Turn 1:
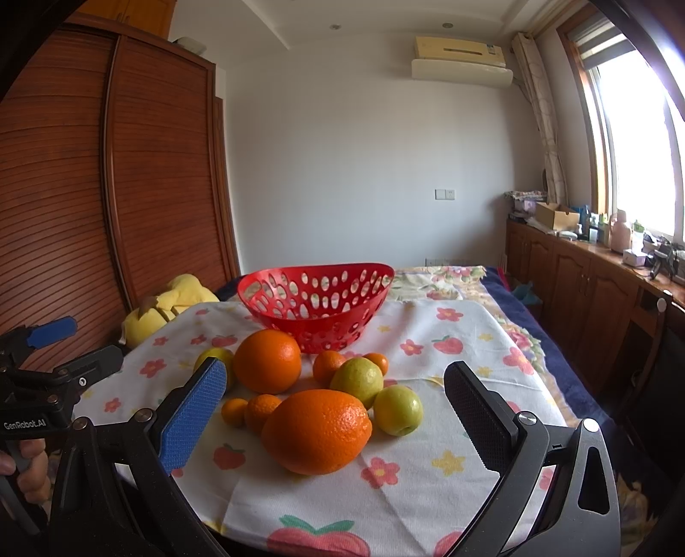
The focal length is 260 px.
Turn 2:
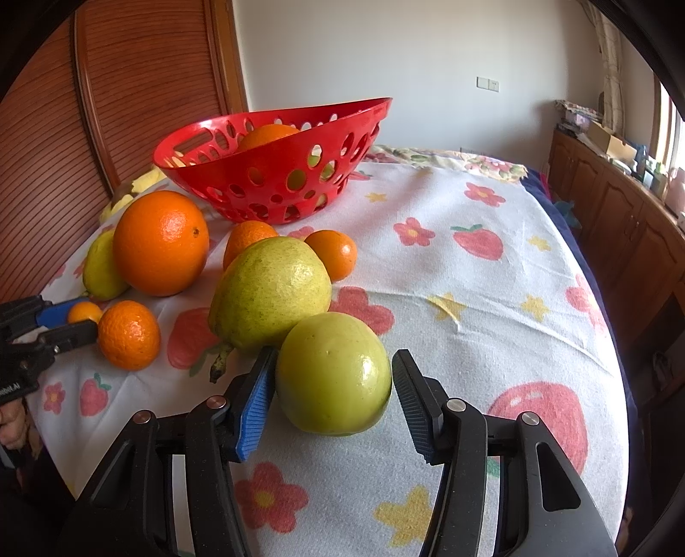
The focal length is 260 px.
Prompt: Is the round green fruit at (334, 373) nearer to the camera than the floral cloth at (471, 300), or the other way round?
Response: round green fruit

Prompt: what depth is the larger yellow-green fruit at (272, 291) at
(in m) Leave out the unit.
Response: 0.11

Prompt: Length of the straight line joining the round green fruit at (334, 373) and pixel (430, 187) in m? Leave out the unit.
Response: 0.25

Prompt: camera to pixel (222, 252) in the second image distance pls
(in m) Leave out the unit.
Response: 0.22

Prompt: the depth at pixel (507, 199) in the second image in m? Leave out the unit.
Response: 0.26

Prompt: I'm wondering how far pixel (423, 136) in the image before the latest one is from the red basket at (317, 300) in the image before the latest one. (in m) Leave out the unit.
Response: 1.93

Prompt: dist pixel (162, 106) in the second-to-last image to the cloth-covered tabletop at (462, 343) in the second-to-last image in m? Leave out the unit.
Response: 1.37

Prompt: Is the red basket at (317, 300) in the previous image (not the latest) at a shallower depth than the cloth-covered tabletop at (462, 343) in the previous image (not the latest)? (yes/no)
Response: no

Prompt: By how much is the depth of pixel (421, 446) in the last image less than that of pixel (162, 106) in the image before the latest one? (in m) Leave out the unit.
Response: 0.72

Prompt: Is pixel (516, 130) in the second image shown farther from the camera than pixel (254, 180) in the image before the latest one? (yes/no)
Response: no

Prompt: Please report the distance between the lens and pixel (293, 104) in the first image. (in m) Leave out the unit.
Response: 1.89

